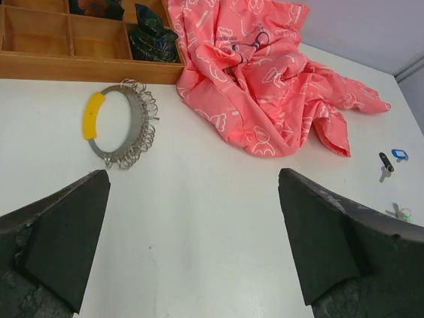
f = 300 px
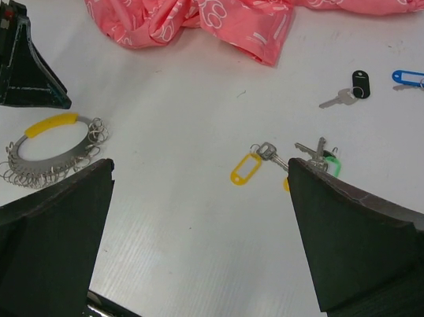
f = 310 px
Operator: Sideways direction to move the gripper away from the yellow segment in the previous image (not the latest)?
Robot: Right.
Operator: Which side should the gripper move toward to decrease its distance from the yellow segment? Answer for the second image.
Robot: Left.
